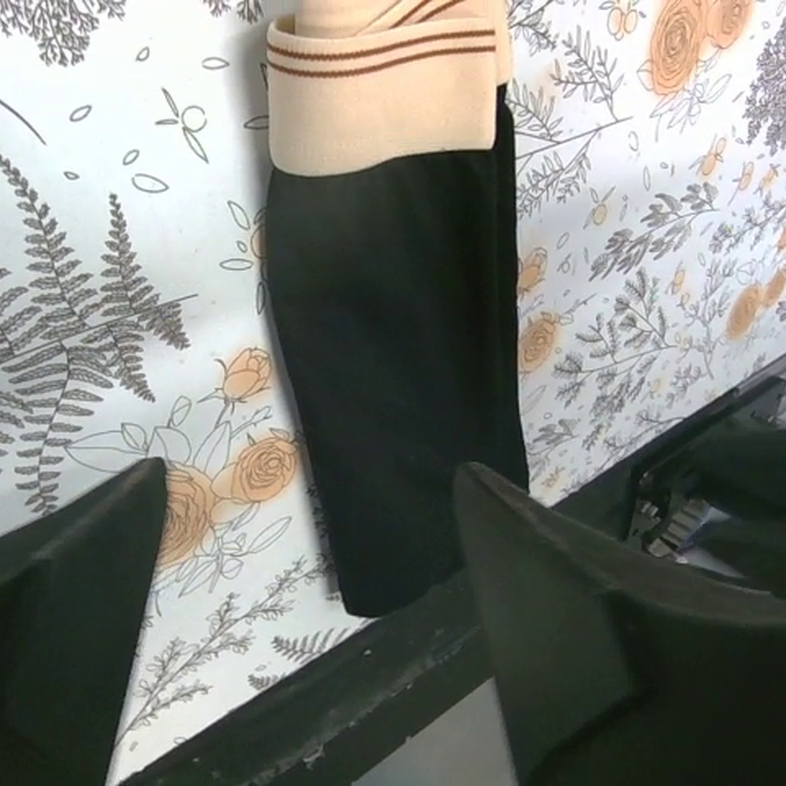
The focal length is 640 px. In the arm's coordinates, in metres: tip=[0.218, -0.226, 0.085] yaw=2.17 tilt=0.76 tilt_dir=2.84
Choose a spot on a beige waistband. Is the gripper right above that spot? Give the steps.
Beige waistband: at (400, 82)
Spot straight below the gripper: (181, 381)
Offset right in the image: about 0.055 m
Offset up in the image: about 0.084 m
Image right, in the arm's axes = (cos(yaw), sin(yaw)) = (cos(2.17), sin(2.17)) = (-0.564, 0.826)
Image up, in the arm's axes = (-sin(yaw), cos(yaw)) = (-0.826, -0.564)
Move = offset right * image right + offset up * image up = 0.055 * (-0.564, 0.826) + 0.084 * (-0.826, -0.564) = (-0.100, -0.002) m
Target = tip + move = (0.218, -0.226) + (-0.100, -0.002) = (0.118, -0.228) m
Distance to move = sqrt((-0.100)^2 + (-0.002)^2) = 0.100 m
Lined up (within 0.02 m)? 0.100 >= 0.02, so no
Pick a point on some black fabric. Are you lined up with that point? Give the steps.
Black fabric: at (392, 257)
Spot straight below the gripper: (181, 381)
Offset right in the image: about 0.073 m
Offset up in the image: about 0.031 m
Image right, in the arm's axes = (cos(yaw), sin(yaw)) = (cos(2.17), sin(2.17)) = (-0.564, 0.826)
Image up, in the arm's axes = (-sin(yaw), cos(yaw)) = (-0.826, -0.564)
Move = offset right * image right + offset up * image up = 0.073 * (-0.564, 0.826) + 0.031 * (-0.826, -0.564) = (-0.067, 0.043) m
Target = tip + move = (0.218, -0.226) + (-0.067, 0.043) = (0.151, -0.183) m
Distance to move = sqrt((-0.067)^2 + 0.043^2) = 0.080 m
Lined up (within 0.02 m)? 0.080 >= 0.02, so no
